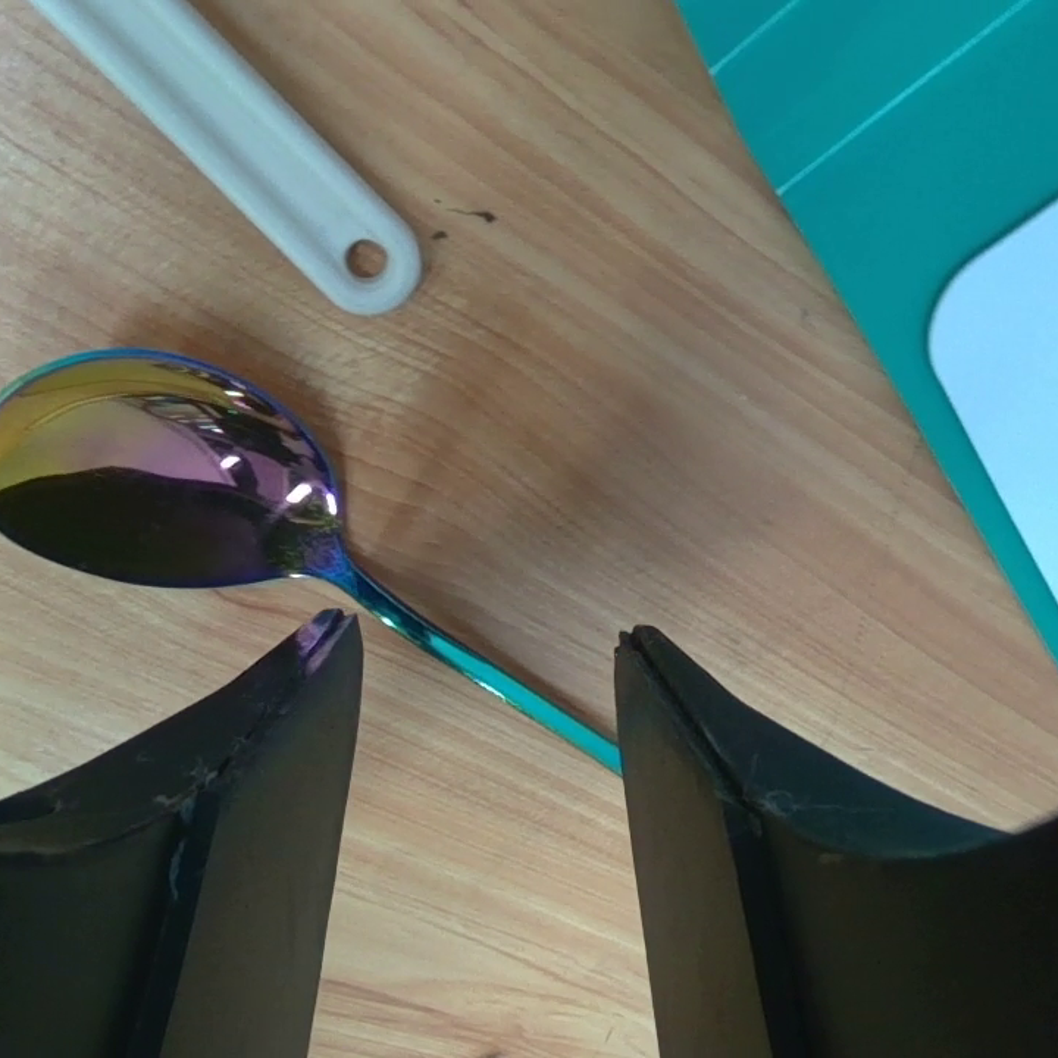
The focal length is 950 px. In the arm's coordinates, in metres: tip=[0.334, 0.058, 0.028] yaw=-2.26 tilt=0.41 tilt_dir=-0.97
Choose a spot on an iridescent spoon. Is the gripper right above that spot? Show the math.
Iridescent spoon: at (147, 472)
Going straight down, the gripper lands at: (478, 583)
Offset right in the picture ≈ -0.048 m
Offset up in the picture ≈ 0.029 m
Picture right, in the arm's axes = (cos(yaw), sin(yaw)) = (cos(-2.26), sin(-2.26)) = (-0.636, -0.772)
Picture up, in the arm's axes = (-sin(yaw), cos(yaw)) = (0.772, -0.636)
Move = offset right · picture right + offset up · picture up = -0.048 · (-0.636, -0.772) + 0.029 · (0.772, -0.636) = (0.053, 0.019) m
New position = tip + move = (0.334, 0.058) + (0.053, 0.019) = (0.387, 0.077) m
Length of the move = √(0.053² + 0.019²) = 0.056 m
Lined up (within 0.02 m)? 0.056 ≥ 0.02, so no
